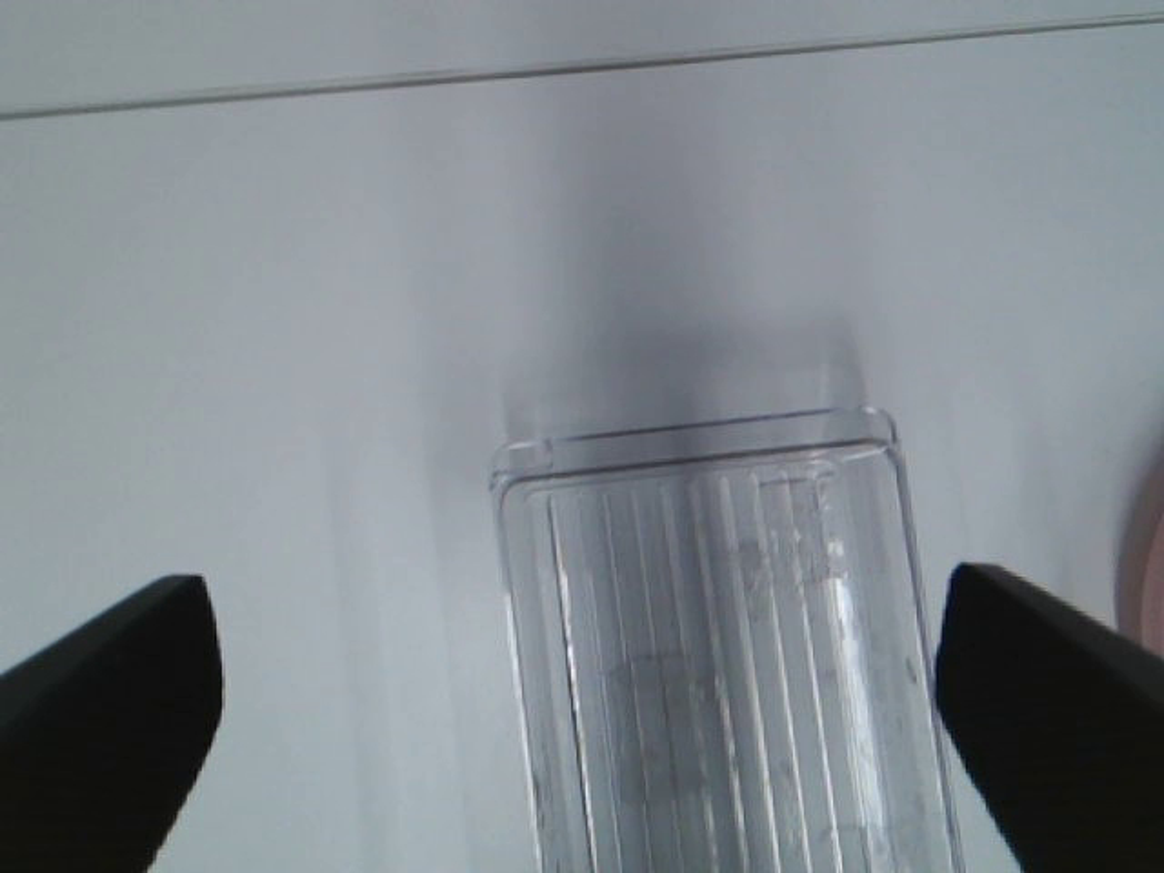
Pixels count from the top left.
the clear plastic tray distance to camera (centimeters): 34
